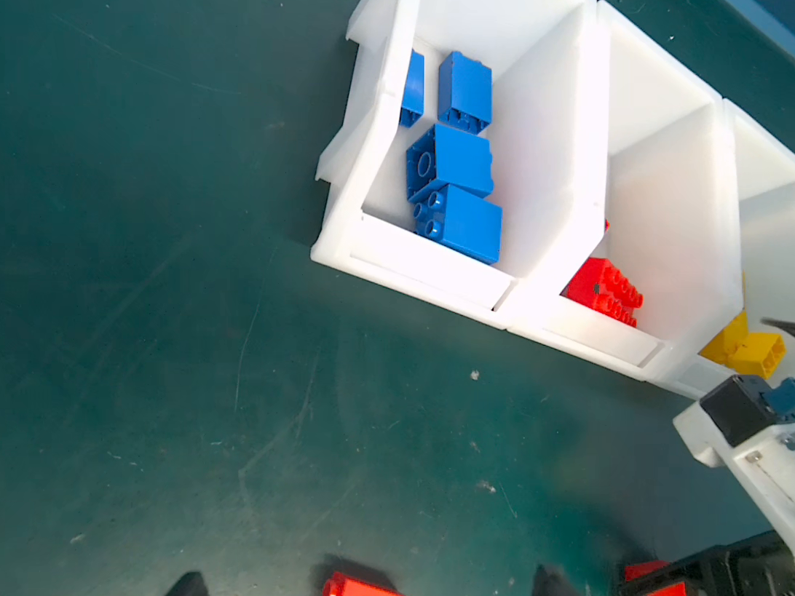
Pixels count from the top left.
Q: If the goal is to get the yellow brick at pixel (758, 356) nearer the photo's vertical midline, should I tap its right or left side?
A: Right
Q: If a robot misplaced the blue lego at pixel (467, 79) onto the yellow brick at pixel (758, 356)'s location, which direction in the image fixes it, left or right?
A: Left
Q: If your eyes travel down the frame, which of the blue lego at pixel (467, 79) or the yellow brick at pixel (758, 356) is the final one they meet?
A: The yellow brick
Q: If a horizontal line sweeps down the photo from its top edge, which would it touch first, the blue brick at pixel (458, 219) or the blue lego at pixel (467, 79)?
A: The blue lego
